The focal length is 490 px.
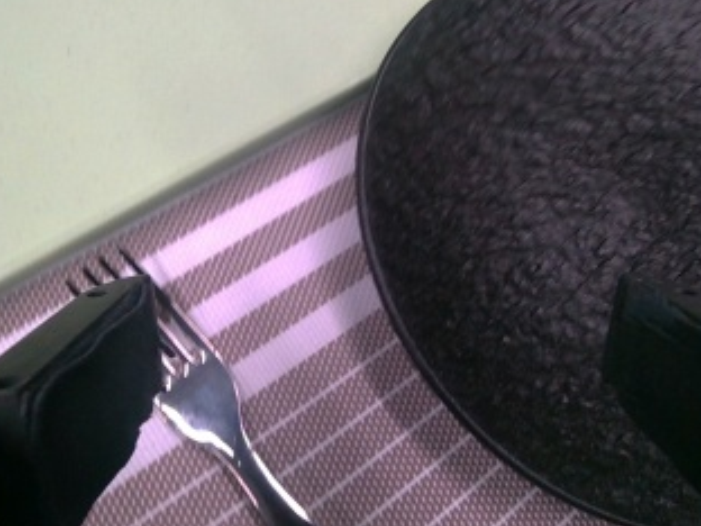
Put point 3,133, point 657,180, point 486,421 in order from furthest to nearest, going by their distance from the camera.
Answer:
point 657,180, point 3,133, point 486,421

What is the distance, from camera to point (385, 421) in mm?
156

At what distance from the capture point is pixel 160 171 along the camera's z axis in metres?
0.164

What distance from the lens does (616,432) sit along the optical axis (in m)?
0.149

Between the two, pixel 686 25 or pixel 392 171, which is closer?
pixel 392 171

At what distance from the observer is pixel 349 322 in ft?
0.533

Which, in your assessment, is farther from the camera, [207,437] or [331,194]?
[331,194]

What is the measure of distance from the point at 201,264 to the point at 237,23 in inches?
3.72

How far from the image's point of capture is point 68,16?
0.174m

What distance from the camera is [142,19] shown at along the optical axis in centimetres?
17.9

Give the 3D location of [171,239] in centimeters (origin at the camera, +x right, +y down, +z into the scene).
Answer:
(-6.0, -0.8, 16.1)

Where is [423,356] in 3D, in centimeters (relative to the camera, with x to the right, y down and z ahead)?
(2.1, 2.7, 14.0)

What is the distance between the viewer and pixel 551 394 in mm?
150

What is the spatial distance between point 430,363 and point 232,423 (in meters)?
0.063

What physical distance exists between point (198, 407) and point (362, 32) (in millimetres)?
149

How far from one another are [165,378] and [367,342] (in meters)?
0.065

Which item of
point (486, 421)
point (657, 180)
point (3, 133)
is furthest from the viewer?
point (657, 180)

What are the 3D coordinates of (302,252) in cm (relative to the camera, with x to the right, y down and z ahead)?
(-1.7, -0.3, 16.7)

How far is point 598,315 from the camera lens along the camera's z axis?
0.165 m

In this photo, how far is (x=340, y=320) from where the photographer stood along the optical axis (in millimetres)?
162

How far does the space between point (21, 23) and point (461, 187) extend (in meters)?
0.167

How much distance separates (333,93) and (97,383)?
0.458ft

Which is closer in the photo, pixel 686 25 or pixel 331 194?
pixel 331 194
